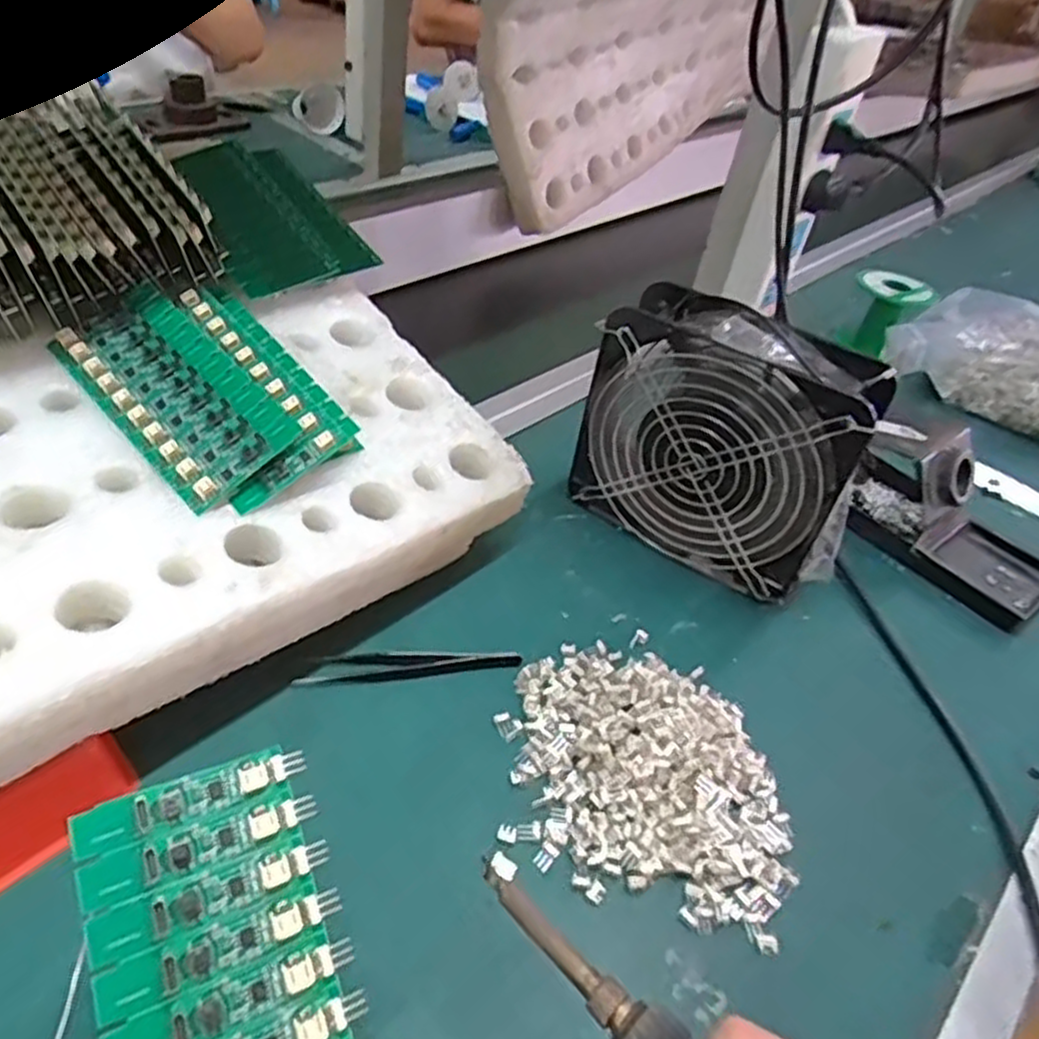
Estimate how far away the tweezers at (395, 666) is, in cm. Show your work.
Edge pixels: (308, 671), (523, 661)
Actual span across the view ≈ 11.3 cm
Span in pixels = √((523 − 308)² + (671 − 661)²) = 215 px
Focal length ≈ 760 px
Depth = focal length × actual span / span in pixels = 760 × 11.3 / 215 = 39.9 cm
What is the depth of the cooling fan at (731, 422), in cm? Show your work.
Edge pixels: (595, 364), (849, 487)
Actual span across the view ≈ 16.9 cm
Span in pixels = √((849 − 595)² + (487 − 364)²) = 282 px
Depth = focal length × actual span / span in pixels = 760 × 16.9 / 282 = 45.5 cm
